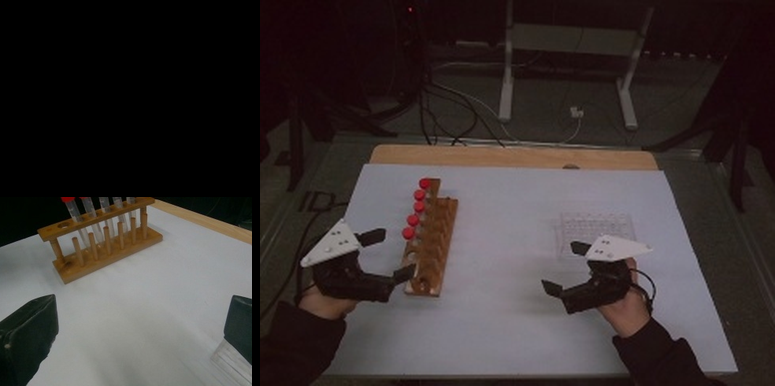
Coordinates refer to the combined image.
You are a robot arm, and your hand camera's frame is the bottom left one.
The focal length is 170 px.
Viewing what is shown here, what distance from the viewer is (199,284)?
29.6 cm

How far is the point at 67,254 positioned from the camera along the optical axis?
391mm

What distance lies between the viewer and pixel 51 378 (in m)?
0.205

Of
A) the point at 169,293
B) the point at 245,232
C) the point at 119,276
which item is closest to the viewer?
the point at 169,293

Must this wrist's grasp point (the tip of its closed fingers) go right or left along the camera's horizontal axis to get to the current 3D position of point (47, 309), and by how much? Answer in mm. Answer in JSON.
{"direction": "left", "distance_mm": 42}

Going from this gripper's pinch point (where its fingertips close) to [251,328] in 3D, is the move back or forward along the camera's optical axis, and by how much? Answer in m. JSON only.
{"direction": "back", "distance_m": 0.040}

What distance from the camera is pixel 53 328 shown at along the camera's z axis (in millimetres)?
80

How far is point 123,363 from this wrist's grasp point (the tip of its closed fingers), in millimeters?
131

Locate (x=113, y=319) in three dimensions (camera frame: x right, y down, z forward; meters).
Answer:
(-0.018, 0.042, 0.260)

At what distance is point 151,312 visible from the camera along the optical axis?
0.264 metres

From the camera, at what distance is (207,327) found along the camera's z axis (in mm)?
240

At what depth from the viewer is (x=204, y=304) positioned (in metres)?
0.267

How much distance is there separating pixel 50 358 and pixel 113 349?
0.084 m

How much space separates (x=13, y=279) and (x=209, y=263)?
0.389 m

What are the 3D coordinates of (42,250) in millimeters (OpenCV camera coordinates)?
(-201, -97, 406)

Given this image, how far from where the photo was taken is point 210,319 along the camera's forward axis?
24.8 centimetres

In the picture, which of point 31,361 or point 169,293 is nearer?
point 31,361

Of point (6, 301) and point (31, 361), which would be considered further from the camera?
point (6, 301)

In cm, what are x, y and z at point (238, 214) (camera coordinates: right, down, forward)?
(93.0, -63.2, 141.1)

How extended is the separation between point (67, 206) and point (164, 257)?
20.6 centimetres

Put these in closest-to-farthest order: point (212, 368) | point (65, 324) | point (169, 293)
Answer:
point (212, 368) → point (65, 324) → point (169, 293)

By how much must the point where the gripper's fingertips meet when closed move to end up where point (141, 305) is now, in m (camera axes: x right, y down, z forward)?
(0.017, 0.016, 0.162)

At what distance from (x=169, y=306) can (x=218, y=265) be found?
0.466 ft

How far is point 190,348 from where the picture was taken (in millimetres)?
221

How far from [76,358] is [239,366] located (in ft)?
0.652

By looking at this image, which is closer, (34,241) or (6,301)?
(6,301)

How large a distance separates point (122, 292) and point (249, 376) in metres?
0.200
